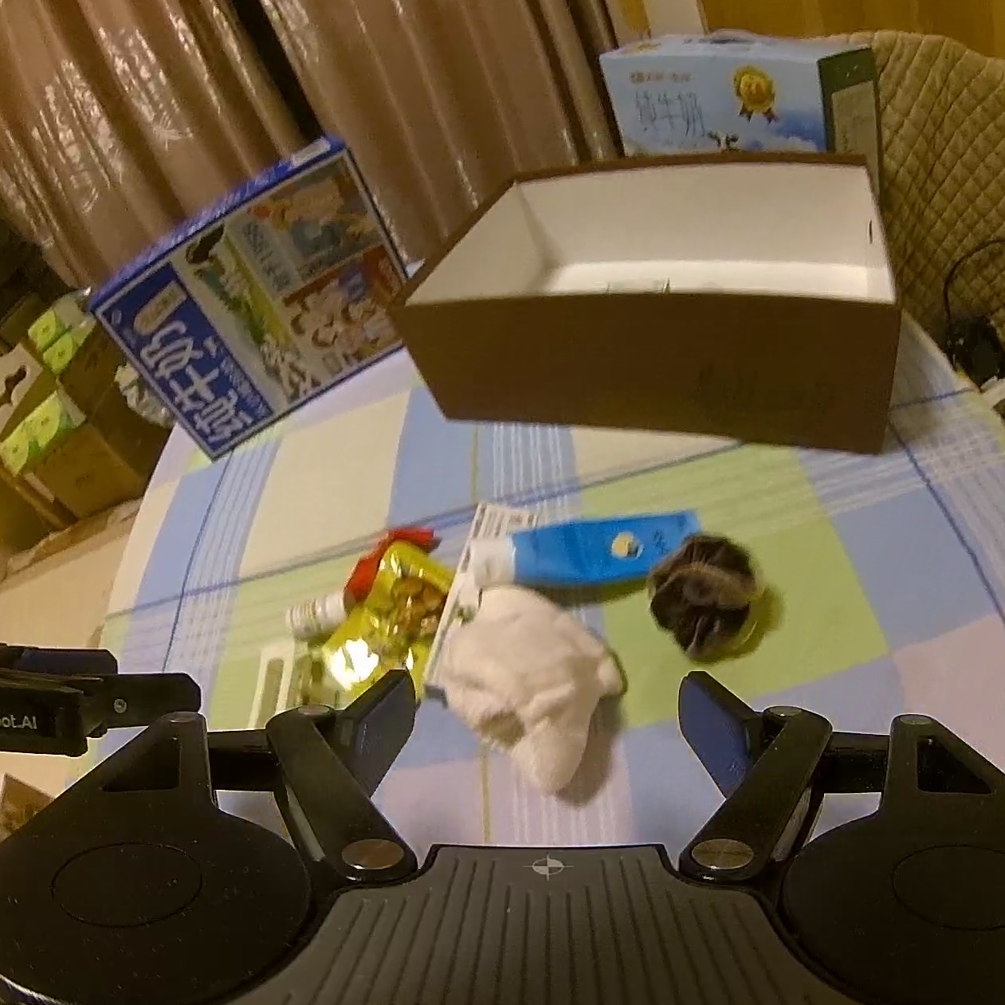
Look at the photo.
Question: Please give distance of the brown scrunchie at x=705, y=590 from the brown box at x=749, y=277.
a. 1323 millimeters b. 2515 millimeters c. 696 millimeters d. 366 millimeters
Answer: d

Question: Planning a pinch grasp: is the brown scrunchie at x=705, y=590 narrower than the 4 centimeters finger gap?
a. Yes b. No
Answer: b

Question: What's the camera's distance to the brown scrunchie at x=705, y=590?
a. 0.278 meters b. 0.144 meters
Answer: a

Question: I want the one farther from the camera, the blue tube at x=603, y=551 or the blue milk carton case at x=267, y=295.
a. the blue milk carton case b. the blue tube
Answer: a

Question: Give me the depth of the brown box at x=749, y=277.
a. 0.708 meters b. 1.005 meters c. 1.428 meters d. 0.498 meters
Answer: d

